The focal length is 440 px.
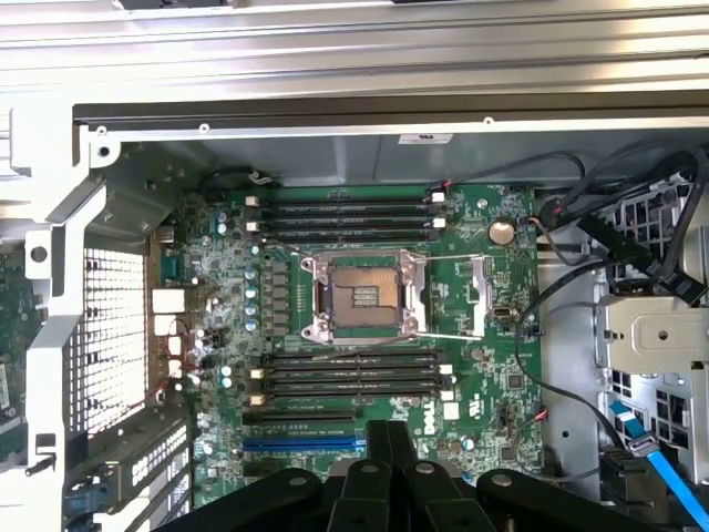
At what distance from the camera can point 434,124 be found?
21.0cm

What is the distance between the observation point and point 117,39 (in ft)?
1.270

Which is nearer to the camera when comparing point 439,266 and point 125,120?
point 125,120

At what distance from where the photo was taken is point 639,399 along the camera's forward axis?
0.327 meters

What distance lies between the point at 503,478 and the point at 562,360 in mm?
302

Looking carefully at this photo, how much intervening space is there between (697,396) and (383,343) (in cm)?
21.1

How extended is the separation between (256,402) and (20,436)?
0.576 feet

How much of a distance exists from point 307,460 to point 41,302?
0.816 feet

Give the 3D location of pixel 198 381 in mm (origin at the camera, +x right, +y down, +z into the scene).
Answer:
(-124, 88, 347)

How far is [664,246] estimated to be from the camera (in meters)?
0.300

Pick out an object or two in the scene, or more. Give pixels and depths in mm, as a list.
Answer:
- ram (342, 220): 360 mm
- processor socket (361, 294): 357 mm

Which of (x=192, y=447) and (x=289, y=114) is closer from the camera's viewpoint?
(x=289, y=114)

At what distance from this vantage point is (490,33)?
38.4 centimetres

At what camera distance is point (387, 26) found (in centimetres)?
38.6

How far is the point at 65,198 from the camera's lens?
213 mm

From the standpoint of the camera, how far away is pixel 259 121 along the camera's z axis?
0.689 ft

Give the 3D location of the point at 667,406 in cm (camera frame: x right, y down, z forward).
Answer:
(21.6, 9.3, 29.7)
